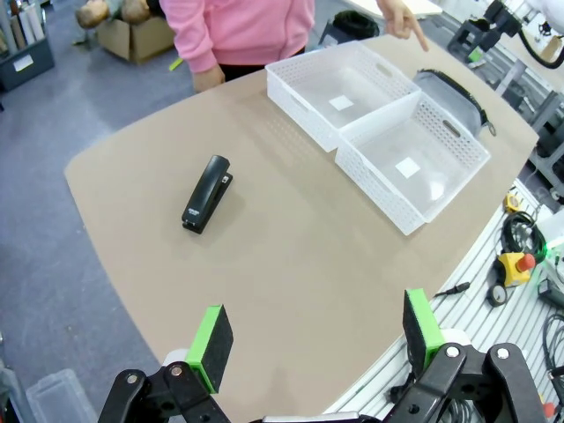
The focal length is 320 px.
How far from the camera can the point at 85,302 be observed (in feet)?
3.942

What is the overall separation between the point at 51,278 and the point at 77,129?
3.189ft

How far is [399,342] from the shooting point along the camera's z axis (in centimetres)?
56.4

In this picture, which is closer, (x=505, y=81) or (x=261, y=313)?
(x=261, y=313)

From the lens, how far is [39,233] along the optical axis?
51.56 inches

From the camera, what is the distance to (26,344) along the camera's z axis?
3.396 ft

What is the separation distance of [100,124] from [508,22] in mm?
2053

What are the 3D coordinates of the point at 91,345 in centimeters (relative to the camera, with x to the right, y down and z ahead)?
(-81.8, 55.1, 111.4)

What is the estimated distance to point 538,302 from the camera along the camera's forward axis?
654 millimetres

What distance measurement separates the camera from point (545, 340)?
59.6 centimetres

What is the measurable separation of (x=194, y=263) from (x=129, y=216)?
13.7cm

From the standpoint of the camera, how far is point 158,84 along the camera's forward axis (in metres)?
1.933

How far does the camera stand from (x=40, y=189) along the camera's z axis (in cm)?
143.3

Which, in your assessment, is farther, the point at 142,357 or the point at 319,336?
the point at 142,357

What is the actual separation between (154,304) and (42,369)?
3.895ft

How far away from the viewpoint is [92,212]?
1.532ft

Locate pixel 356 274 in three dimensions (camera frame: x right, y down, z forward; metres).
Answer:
(0.115, 0.090, 0.486)

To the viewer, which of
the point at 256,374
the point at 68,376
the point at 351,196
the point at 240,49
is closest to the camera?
the point at 256,374

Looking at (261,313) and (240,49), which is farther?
(240,49)

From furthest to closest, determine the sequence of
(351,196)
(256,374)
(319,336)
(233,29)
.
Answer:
(233,29) → (351,196) → (319,336) → (256,374)

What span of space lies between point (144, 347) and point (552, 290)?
145.0 cm

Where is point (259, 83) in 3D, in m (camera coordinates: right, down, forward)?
(-0.053, -0.299, 0.674)

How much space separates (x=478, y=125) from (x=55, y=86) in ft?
8.596
